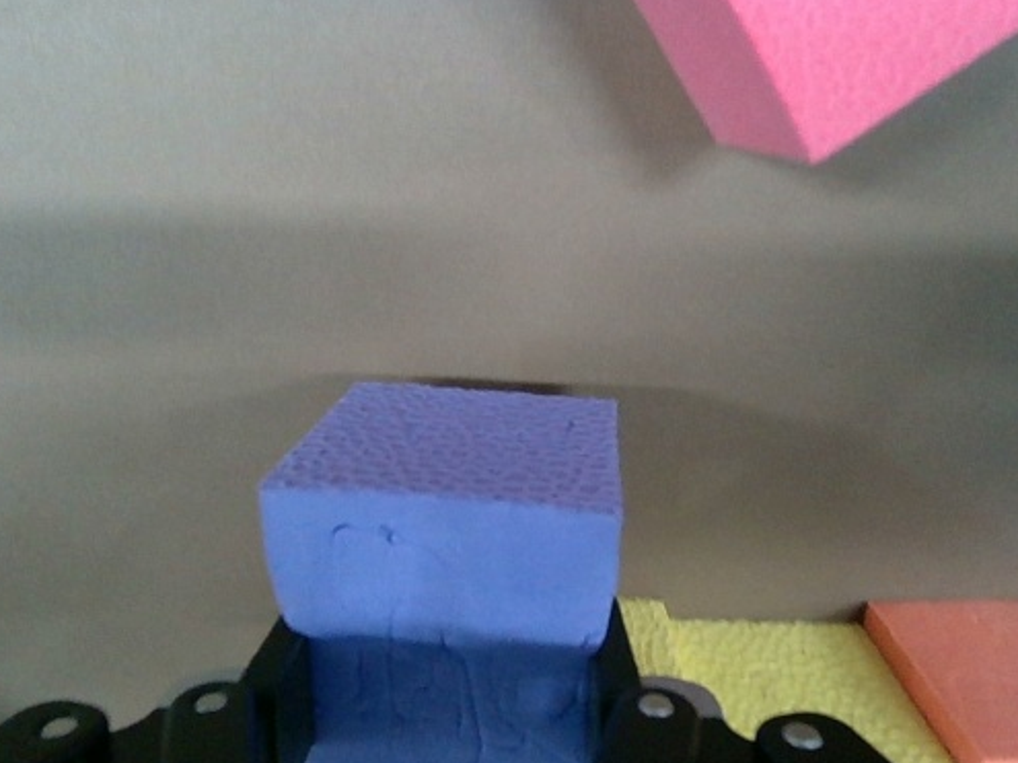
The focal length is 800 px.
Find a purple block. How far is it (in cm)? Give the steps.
Pixel: (437, 515)
Edges: (263, 507), (620, 524)
Span in the image = √((620 − 263)² + (524 − 507)²) = 357 px
True span ≈ 5.7 cm
Depth = focal length × true span / span in the image = 800 × 5.7 / 357 = 12.8 cm
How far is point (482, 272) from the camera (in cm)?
19.5
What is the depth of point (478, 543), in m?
0.13
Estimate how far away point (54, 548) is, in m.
0.22
